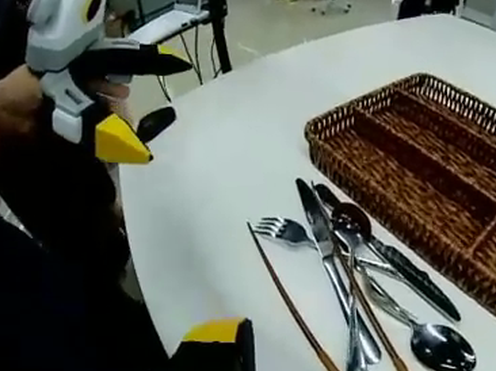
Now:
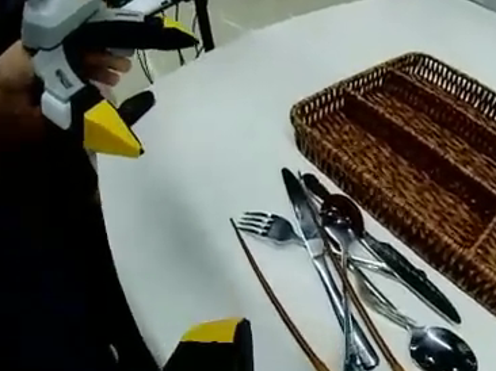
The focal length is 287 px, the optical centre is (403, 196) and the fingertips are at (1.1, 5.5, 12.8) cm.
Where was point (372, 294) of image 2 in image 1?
[377, 292]
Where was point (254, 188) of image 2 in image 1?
[269, 196]
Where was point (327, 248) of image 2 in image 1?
[336, 250]
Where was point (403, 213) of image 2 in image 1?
[406, 218]
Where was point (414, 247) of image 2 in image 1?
[417, 250]
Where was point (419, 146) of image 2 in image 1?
[423, 159]
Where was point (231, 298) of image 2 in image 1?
[245, 295]
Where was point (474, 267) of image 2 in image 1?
[472, 265]
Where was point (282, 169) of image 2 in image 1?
[296, 180]
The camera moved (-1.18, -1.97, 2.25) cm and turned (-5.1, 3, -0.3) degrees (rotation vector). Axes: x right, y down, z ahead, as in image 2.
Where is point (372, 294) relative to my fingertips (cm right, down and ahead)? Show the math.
Match in image 1: (377, 292)
Lens distortion: small
With the camera's turn undone = (377, 292) rotated by (5.1, -3, 0.3) degrees = (362, 265)
Shift in y = 265 - 294 = -29 px
Pixels from centre = 265 - 196 = 69 px
Depth = (focal length · move down - pixels from centre · move ahead) / shift = (287 · (-1.97) - 69 · 2.25) / (-29) = (-565.39 - 155.25) / (-29) = -720.64 / (-29) = 24.8 cm
Right of the camera ≈ -2.9 cm
Down from the camera ≈ 8.9 cm
Offset = (right, down, depth) - fingertips = (-2.9, 8.9, 24.8) - (1.1, 5.5, 12.8) = (-4.0, 3.4, 12.0) cm
If I closed now, would that point be between the fingertips? no
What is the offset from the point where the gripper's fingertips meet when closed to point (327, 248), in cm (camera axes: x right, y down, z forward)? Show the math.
Match in image 1: (336, 250)
Lens distortion: small
With the camera's turn undone = (336, 250) rotated by (5.1, -3, 0.3) degrees = (321, 224)
Shift in y = 224 - 248 = -24 px
Pixels from centre = 224 - 196 = 28 px
Depth = (focal length · move down - pixels from centre · move ahead) / shift = (287 · (-1.97) - 28 · 2.25) / (-24) = (-565.39 - 63) / (-24) = -628.39 / (-24) = 26.2 cm
Right of the camera ≈ -7.3 cm
Down from the camera ≈ 4.9 cm
Offset = (right, down, depth) - fingertips = (-7.3, 4.9, 26.2) - (1.1, 5.5, 12.8) = (-8.4, -0.6, 13.4) cm
If I closed now, would that point be between the fingertips? no
